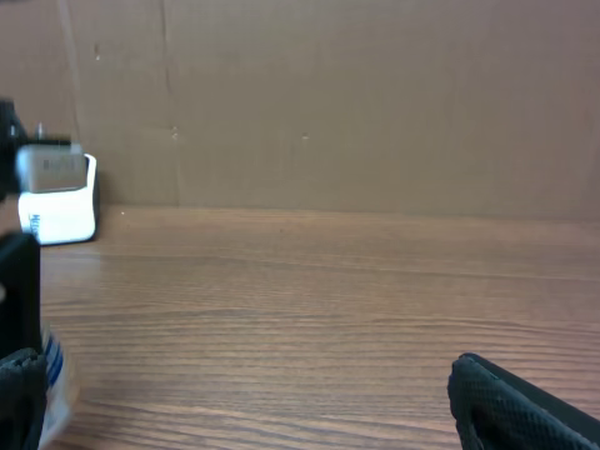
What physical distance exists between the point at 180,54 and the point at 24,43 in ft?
0.733

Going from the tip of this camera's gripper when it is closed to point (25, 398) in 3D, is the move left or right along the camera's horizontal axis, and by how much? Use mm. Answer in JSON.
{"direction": "left", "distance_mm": 46}

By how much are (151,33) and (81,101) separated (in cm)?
14.8

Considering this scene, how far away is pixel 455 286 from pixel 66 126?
1.885ft

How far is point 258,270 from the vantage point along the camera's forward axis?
0.474 metres

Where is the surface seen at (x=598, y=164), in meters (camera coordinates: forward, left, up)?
(0.606, -0.411, 0.084)

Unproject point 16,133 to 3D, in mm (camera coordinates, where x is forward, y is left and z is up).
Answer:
(187, 141, 46)

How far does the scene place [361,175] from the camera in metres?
0.611

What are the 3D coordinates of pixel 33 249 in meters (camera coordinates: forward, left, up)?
(0.158, 0.112, -0.010)

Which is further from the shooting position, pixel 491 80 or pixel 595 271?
pixel 491 80

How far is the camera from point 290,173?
1.997 feet

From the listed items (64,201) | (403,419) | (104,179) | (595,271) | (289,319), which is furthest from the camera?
(104,179)

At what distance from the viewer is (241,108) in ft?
1.854

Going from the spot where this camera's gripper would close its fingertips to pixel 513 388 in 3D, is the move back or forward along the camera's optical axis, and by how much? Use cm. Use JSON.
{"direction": "back", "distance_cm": 1.7}

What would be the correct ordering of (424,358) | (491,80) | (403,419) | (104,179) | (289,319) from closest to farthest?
(403,419), (424,358), (289,319), (491,80), (104,179)

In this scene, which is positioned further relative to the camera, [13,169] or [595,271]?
[595,271]

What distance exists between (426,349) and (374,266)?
13.8cm

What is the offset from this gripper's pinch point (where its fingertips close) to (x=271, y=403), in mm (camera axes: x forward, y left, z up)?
(214, 11, -101)

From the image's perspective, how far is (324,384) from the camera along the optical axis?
0.329 metres

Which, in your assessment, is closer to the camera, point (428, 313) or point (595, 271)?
point (428, 313)

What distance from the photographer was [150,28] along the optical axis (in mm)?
517

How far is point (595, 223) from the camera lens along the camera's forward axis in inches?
25.43

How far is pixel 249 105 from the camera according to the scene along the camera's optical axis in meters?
0.564

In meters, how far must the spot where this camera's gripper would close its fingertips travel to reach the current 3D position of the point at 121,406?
0.254

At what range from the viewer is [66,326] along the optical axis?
1.195 ft

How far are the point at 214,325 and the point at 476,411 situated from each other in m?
0.322

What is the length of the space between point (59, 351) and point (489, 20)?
57.7 cm
